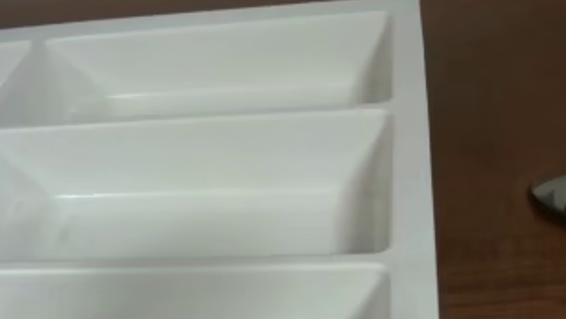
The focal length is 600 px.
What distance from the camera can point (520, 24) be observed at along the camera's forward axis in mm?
437

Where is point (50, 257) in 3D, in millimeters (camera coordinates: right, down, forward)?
(-128, 54, 338)

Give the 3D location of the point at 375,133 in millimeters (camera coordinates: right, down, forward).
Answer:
(49, -14, 314)

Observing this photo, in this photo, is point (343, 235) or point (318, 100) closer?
point (343, 235)

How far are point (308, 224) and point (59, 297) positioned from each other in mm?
127

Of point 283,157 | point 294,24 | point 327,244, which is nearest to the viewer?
point 327,244

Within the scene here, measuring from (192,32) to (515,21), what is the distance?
23.8 centimetres

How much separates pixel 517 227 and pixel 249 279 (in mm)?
142

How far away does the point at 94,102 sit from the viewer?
17.63 inches

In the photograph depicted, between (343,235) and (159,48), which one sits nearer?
(343,235)

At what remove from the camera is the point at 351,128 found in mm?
316

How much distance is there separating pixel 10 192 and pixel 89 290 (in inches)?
5.47

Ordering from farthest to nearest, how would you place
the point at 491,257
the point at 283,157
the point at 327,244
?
the point at 283,157
the point at 327,244
the point at 491,257

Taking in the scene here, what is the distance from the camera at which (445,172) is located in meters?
0.333

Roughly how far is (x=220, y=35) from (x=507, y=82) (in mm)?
194

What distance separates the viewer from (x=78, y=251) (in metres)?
0.337

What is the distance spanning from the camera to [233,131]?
0.330 m

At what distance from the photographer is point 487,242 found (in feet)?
0.955

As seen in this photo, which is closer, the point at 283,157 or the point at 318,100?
the point at 283,157

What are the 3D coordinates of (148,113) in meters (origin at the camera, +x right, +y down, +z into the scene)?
(-0.094, -0.032, 0.429)

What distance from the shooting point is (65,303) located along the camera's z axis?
10.67 inches

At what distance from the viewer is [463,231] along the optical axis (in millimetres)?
299

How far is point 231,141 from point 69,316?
0.121m
